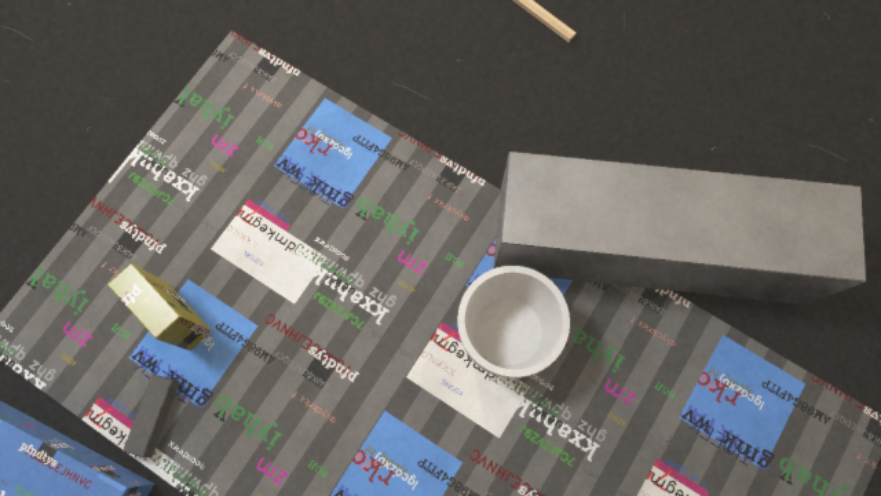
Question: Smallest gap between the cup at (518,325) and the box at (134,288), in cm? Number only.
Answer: 19.6

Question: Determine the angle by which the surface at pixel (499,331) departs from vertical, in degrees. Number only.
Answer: 90

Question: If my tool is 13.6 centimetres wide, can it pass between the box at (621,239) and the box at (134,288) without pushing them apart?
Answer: yes

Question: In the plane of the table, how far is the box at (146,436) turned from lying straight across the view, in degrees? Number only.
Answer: 75

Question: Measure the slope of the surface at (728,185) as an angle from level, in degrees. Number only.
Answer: 0

